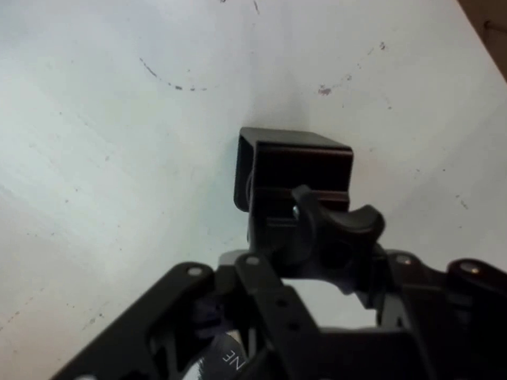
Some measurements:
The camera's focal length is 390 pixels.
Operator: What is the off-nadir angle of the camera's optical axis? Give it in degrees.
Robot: 19
